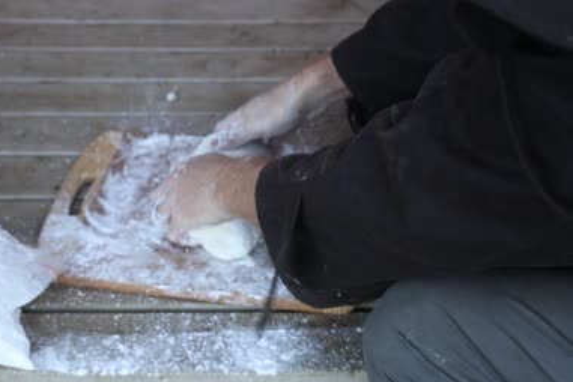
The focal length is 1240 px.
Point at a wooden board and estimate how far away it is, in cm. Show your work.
Location: (93, 184)
Endpoints: (57, 196), (343, 313)
Apparent size = √((343 − 57)² + (313 − 196)²) = 309 px
True size ≈ 41.7 cm
Distance from the camera = focal length × true size ÷ apparent size = 1240 × 41.7 ÷ 309 = 167.3 cm
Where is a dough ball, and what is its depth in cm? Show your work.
Location: (227, 239)
Endpoints: (190, 238), (257, 239)
Apparent size = √((257 − 190)² + (239 − 238)²) = 67 px
True size ≈ 8.3 cm
Distance from the camera = focal length × true size ÷ apparent size = 1240 × 8.3 ÷ 67 = 153.6 cm
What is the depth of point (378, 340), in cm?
136.7
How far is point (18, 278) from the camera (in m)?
1.484
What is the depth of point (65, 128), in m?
1.799
